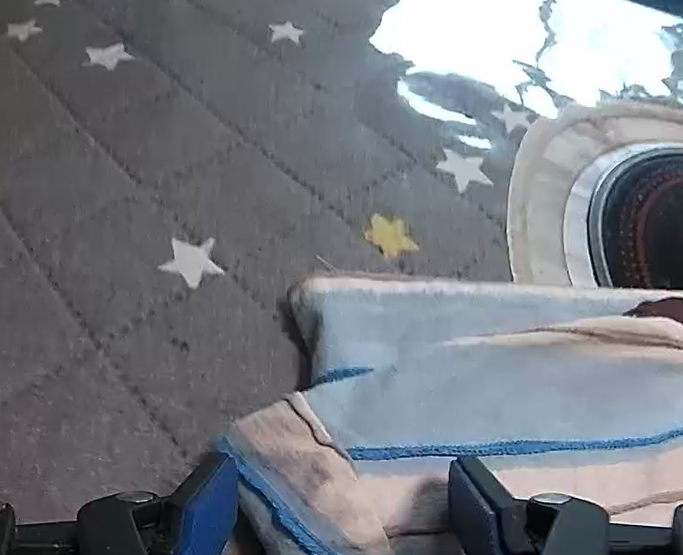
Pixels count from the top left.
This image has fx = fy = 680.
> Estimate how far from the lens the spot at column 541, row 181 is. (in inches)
Approximately 11.8 inches
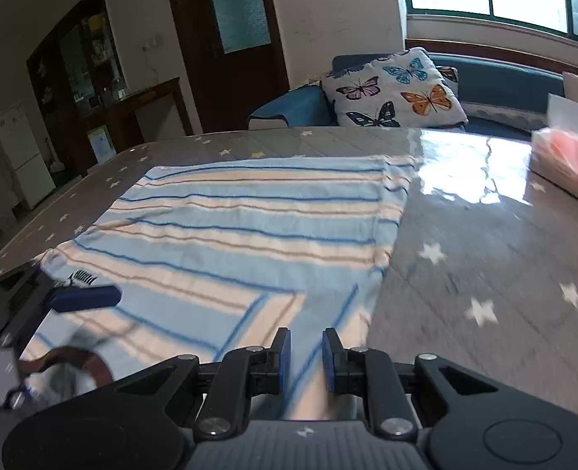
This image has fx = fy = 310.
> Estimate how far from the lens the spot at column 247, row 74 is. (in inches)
Approximately 85.4 inches
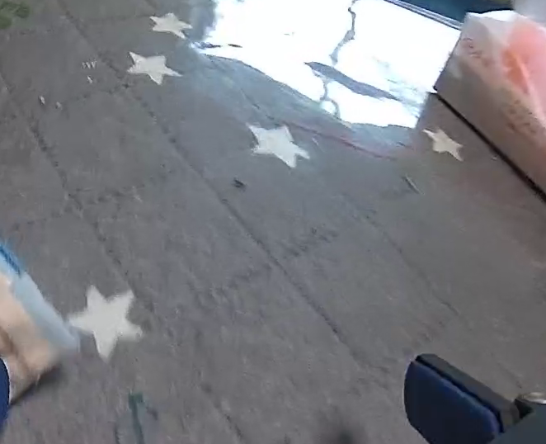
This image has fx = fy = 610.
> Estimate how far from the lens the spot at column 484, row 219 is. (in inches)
Approximately 11.0 inches
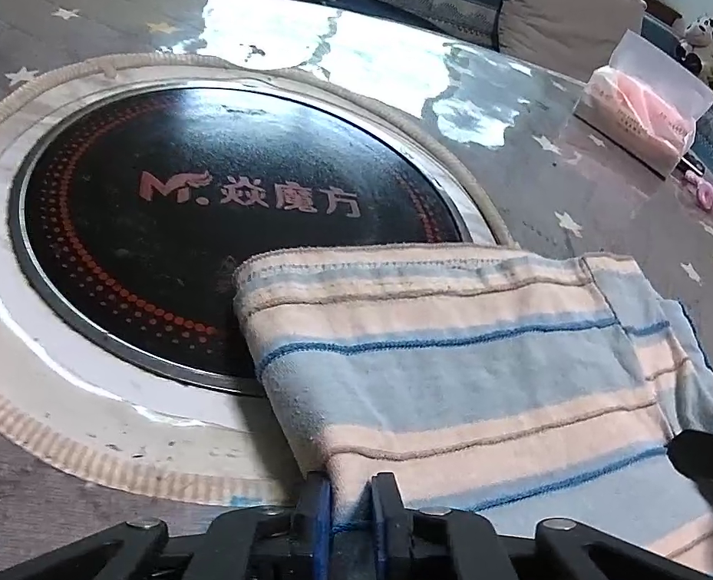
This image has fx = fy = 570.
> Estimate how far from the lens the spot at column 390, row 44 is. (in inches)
Approximately 19.8 inches
